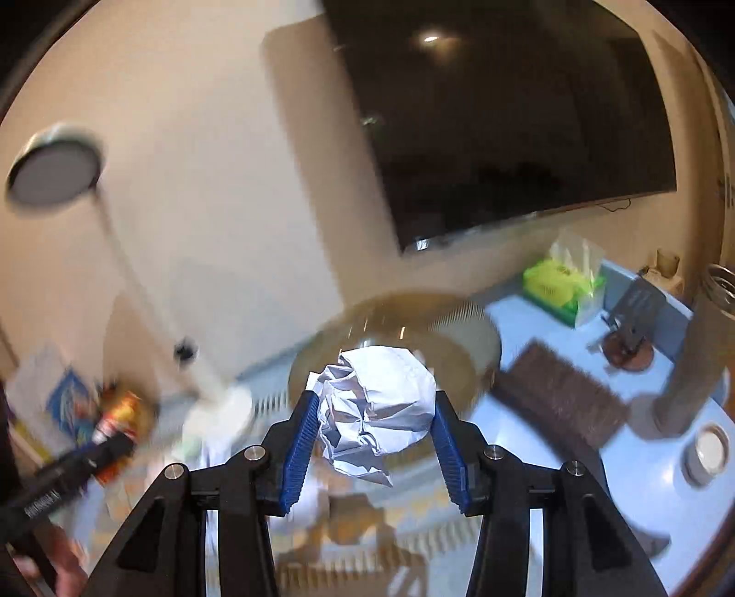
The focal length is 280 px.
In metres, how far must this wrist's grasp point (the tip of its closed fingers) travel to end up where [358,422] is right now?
0.019

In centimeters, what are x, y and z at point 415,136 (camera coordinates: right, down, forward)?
(5.3, -22.1, 27.7)

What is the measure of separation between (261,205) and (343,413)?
36.8cm

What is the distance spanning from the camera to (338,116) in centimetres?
32.8

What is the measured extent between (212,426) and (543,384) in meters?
0.494

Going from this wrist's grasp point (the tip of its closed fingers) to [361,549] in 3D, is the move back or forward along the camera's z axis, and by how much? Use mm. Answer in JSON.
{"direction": "forward", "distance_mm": 90}

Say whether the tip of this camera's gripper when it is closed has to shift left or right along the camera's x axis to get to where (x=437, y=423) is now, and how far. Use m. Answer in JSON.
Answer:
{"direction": "right", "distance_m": 0.025}

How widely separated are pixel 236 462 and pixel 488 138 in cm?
40.6

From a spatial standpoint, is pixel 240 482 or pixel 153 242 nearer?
pixel 240 482

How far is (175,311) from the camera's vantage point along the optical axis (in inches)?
16.32

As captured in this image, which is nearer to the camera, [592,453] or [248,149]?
[592,453]

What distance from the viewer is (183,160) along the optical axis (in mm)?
301

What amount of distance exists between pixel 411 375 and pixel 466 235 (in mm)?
293

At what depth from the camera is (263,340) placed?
48.4 cm

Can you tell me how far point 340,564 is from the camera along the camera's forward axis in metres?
0.207

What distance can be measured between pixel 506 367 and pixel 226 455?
1.391 ft

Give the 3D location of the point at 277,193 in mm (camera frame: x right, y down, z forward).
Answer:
(-137, -192, 369)

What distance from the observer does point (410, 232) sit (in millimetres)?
338

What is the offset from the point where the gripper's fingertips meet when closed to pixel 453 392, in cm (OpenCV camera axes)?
(10.6, 5.2, 22.0)

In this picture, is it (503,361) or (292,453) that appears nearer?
(292,453)

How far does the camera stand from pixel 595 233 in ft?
1.718

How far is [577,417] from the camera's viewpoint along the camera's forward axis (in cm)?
24.1

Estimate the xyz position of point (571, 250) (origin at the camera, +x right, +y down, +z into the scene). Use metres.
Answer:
(0.341, -0.124, 0.381)

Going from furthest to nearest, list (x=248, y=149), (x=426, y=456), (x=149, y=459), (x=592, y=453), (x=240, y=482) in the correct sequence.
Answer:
(x=149, y=459) > (x=248, y=149) > (x=426, y=456) > (x=592, y=453) > (x=240, y=482)

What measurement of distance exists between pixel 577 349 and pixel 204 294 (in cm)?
59.9

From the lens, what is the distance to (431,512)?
23.5 cm

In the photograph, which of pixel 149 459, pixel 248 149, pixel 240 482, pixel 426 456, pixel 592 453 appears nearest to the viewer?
pixel 240 482
